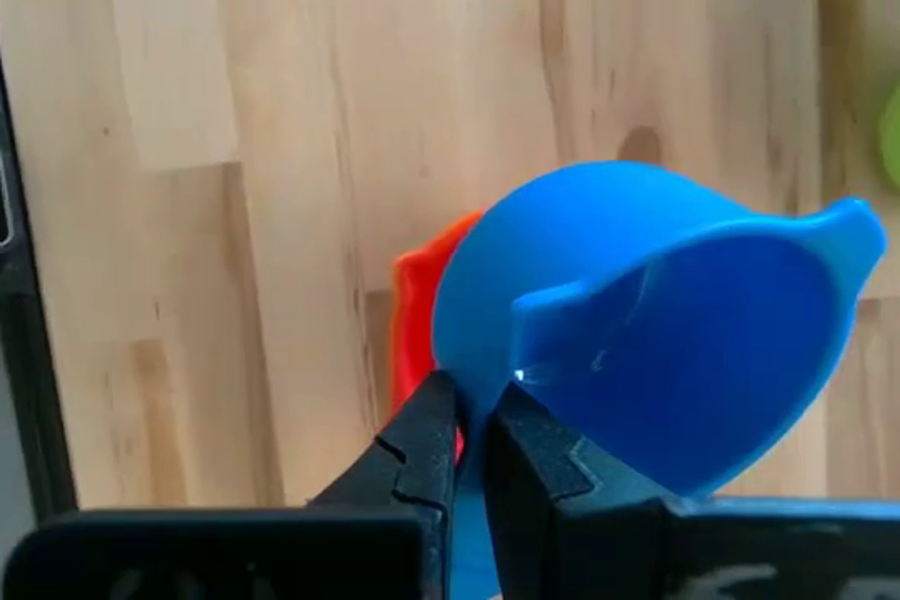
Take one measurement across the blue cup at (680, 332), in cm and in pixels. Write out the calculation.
Physical span ≈ 7.8 cm
Edge pixels: (439, 292), (837, 358)
Apparent span = √((837 - 439)² + (358 - 292)²) = 403 px
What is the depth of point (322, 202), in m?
0.216
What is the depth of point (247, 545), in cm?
3.5
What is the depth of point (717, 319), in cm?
12.6
